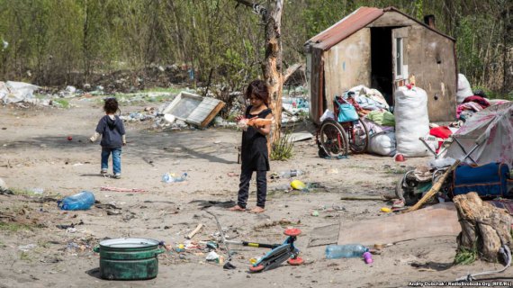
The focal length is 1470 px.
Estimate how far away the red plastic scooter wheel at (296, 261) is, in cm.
1204.4
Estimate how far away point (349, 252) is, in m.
12.156
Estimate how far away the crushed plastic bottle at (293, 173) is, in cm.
2048.5
